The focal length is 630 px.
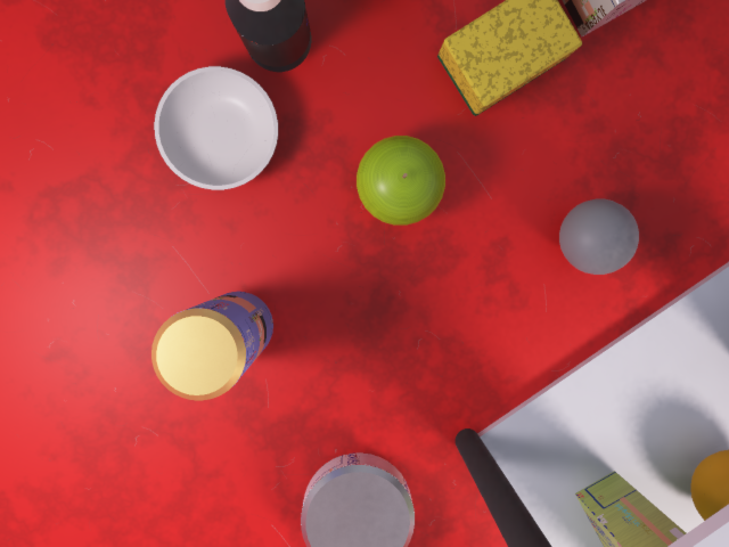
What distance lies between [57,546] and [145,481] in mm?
84

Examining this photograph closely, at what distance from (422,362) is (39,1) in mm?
397

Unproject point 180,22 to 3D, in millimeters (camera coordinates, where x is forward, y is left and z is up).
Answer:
(480, 139, 189)

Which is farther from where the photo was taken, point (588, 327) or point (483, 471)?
point (588, 327)

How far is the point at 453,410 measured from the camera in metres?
0.50

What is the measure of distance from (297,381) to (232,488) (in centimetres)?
9.9

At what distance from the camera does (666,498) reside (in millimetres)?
497

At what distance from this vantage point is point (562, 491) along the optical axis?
0.49m

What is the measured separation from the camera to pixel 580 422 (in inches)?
19.39

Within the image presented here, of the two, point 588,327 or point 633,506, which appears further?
point 588,327

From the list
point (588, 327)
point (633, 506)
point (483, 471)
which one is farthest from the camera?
point (588, 327)

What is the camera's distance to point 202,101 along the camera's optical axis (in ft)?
1.57

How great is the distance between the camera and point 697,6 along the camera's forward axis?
19.19 inches

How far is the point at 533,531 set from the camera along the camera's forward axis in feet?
1.05

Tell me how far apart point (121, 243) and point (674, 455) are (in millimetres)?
466

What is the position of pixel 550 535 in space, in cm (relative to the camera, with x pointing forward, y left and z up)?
(49.6, -14.8, -20.8)

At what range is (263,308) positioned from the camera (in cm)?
47.0

